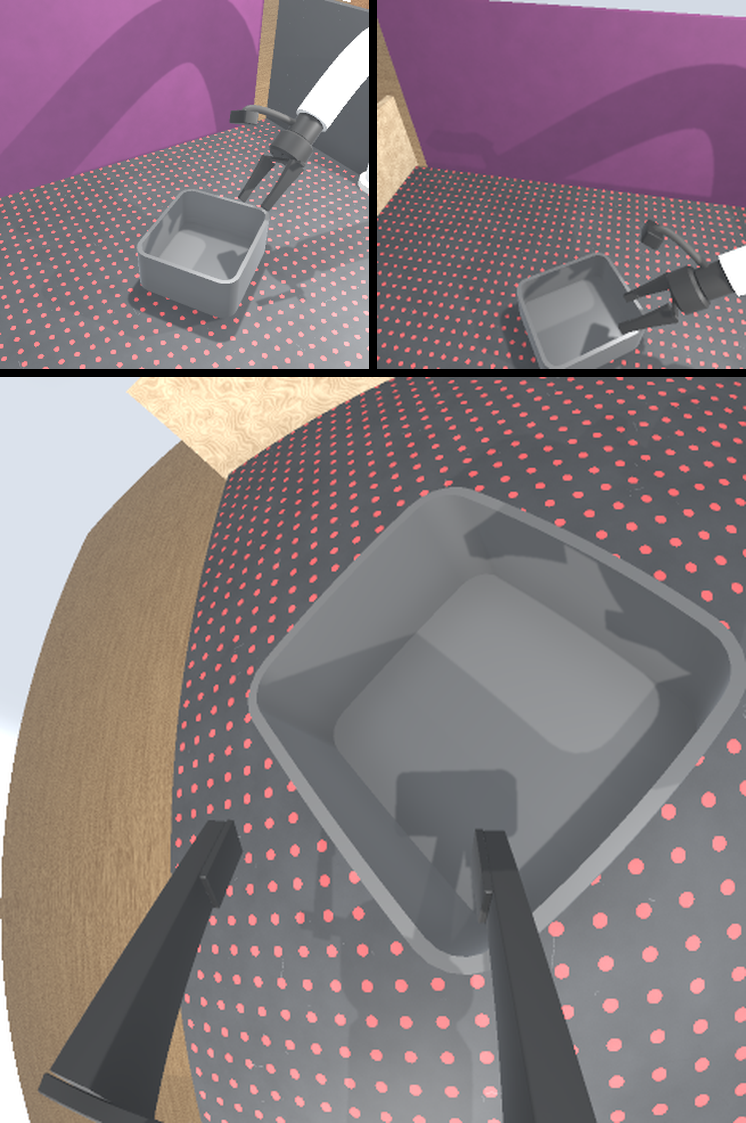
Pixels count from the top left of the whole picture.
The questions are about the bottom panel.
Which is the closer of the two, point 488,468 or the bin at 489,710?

the bin at 489,710

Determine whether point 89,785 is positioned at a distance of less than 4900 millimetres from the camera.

yes

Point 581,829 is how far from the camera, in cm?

about 22.1 centimetres

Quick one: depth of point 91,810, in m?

about 1.966 metres

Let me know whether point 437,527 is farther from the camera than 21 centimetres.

yes

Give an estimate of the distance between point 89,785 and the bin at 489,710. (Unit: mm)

about 2423 millimetres

